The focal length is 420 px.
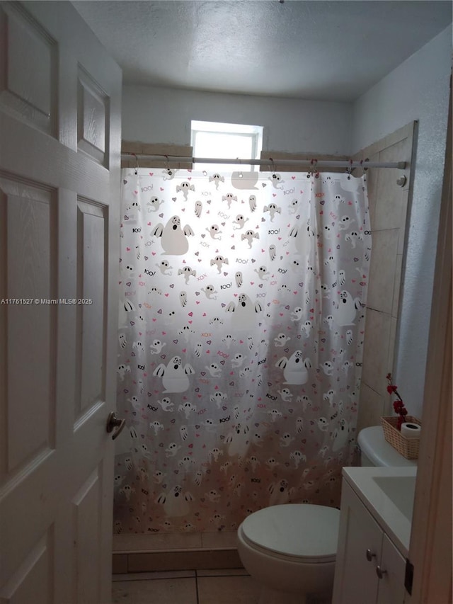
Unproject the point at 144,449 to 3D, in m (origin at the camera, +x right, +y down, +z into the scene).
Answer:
(-0.41, 0.74, 2.09)

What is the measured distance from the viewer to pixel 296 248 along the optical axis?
6.61ft

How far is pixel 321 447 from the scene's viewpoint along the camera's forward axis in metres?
2.17

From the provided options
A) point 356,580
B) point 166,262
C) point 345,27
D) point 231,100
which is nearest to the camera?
point 356,580

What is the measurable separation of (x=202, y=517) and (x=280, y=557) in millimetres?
704

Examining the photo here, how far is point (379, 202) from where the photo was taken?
207 centimetres

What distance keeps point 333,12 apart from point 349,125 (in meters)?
0.99

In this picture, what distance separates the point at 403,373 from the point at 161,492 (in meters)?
1.33

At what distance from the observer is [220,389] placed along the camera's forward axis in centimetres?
208

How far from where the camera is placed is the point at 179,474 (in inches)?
83.7

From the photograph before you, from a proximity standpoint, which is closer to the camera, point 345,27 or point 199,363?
point 345,27

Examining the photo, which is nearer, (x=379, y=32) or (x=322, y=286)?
(x=379, y=32)

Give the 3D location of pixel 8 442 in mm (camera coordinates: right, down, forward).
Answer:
(-424, 273, 808)

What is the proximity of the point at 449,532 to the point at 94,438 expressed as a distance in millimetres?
935

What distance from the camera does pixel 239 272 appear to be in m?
2.00

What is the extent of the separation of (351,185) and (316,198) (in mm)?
184

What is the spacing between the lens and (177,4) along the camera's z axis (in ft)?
4.84

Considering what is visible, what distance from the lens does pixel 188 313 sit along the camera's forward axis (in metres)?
2.00

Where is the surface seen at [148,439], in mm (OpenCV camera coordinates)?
(-388, 687, 2084)

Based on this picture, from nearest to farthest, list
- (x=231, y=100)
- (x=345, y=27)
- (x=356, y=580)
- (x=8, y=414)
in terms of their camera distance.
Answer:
(x=8, y=414)
(x=356, y=580)
(x=345, y=27)
(x=231, y=100)

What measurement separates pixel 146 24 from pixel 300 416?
6.16 ft

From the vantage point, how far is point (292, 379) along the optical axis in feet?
6.91

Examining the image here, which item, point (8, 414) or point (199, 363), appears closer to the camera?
point (8, 414)
